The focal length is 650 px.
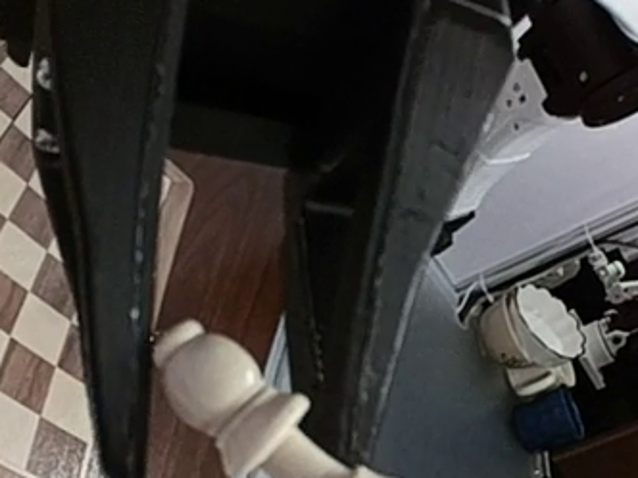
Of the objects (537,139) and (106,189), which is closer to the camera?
(106,189)

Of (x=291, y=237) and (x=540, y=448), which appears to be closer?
(x=291, y=237)

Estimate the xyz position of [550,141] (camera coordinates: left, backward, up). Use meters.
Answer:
(-0.298, -0.801, 0.131)

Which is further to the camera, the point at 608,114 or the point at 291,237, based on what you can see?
the point at 608,114

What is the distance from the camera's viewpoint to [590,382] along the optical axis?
1402mm

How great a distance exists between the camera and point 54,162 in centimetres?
11.7

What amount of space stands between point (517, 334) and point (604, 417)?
2.643 meters

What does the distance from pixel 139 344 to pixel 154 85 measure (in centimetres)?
3.4

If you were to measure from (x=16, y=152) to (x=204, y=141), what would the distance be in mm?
273

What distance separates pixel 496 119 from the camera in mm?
461

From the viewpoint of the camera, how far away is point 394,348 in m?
0.097

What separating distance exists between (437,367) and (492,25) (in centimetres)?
69.5

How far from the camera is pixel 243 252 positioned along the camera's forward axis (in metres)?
0.555

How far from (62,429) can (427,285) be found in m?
0.628

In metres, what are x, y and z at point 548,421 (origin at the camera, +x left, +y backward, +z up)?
(-0.319, -0.844, -0.257)

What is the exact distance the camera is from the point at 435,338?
0.795m

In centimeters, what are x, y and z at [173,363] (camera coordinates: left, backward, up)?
(1.9, -8.1, -1.6)

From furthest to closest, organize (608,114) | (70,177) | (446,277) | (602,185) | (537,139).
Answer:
(446,277) > (602,185) > (537,139) > (608,114) > (70,177)

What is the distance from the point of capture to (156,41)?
0.085m

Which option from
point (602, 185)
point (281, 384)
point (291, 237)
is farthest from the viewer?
point (602, 185)

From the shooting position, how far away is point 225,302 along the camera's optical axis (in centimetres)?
50.4

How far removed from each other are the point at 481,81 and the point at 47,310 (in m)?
0.294

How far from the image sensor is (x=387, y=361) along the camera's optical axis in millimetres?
96
